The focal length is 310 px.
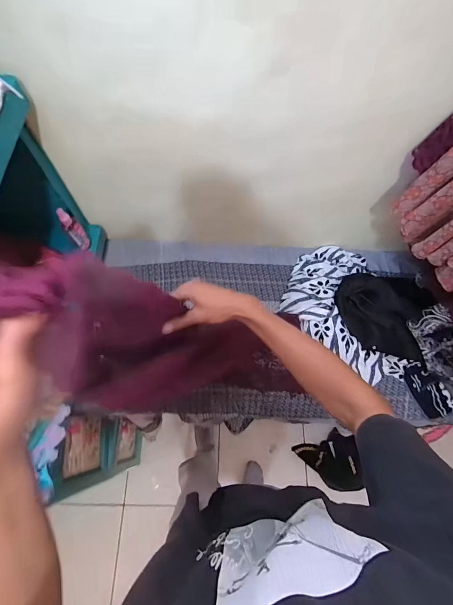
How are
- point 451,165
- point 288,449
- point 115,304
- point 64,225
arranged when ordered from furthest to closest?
point 288,449 > point 64,225 > point 451,165 > point 115,304

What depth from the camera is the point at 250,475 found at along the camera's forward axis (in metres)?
1.341

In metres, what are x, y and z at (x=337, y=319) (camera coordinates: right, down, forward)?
(0.301, 0.047, 0.831)

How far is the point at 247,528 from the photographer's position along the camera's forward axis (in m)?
0.422

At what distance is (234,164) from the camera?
898 mm

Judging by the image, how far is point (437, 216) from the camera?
2.055 feet

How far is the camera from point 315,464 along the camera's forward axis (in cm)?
137.6

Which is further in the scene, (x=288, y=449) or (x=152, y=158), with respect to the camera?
(x=288, y=449)

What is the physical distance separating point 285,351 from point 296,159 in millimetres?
590

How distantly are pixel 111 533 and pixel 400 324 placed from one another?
4.466 ft

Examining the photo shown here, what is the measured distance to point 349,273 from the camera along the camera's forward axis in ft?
2.963

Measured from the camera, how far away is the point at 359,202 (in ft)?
2.522

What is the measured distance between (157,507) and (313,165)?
1.490 metres

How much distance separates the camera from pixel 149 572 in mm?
368

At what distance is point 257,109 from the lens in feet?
2.666

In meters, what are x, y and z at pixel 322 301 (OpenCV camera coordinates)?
(0.267, -0.002, 0.854)

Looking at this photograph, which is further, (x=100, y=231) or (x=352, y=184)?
(x=100, y=231)

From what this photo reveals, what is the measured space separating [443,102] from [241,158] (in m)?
0.486

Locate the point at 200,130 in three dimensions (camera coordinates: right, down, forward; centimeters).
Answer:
(-7.3, -48.3, 86.2)

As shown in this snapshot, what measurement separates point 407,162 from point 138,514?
1.590m

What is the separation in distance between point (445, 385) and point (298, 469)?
2.782ft

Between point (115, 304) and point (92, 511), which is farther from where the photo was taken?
point (92, 511)

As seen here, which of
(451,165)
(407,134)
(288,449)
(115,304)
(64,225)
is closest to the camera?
(115,304)
